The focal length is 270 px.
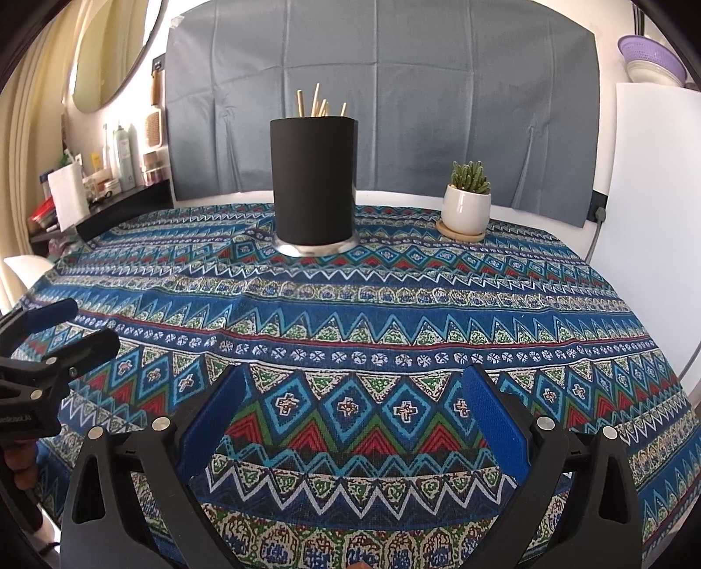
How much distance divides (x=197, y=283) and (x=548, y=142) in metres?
0.75

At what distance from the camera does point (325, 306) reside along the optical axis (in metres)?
0.24

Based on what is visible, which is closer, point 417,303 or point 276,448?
point 276,448

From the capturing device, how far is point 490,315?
0.745 feet

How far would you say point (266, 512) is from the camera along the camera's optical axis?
0.09m

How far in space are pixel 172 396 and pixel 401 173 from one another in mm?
579

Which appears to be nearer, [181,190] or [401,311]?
[401,311]

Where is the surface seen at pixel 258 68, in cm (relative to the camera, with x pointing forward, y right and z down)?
(44.0, -21.3, -52.0)

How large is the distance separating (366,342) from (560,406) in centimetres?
15.8

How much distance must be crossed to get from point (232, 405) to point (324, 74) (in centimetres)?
62.5

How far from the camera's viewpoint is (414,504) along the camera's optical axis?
9.8cm

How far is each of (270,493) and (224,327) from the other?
14.3 centimetres

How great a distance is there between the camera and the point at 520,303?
0.799ft

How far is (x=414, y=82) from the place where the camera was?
43.2 centimetres

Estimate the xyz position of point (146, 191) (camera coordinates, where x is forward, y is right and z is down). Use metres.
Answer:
(0.548, -0.557, -0.275)

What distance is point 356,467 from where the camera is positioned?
0.12m

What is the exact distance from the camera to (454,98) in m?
0.44

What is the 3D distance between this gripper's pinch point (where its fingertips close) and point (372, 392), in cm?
4.4

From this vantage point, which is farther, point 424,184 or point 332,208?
point 424,184

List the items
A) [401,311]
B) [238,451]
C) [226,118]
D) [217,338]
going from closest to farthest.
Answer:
[238,451] < [217,338] < [401,311] < [226,118]

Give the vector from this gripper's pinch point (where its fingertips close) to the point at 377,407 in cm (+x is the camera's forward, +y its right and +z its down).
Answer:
(2.2, 1.6, 3.4)

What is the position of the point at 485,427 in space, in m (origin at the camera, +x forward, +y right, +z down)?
(0.083, 0.051, 0.052)

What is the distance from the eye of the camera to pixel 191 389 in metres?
0.15

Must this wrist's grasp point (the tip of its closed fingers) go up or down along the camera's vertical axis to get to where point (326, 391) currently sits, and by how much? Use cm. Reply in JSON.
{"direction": "down", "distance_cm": 2.6}

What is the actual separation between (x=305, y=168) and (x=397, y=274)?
152 millimetres

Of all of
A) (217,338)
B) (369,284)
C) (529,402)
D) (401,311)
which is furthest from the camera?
(369,284)

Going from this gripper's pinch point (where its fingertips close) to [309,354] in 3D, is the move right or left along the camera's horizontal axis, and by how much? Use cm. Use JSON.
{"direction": "left", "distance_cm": 3.0}
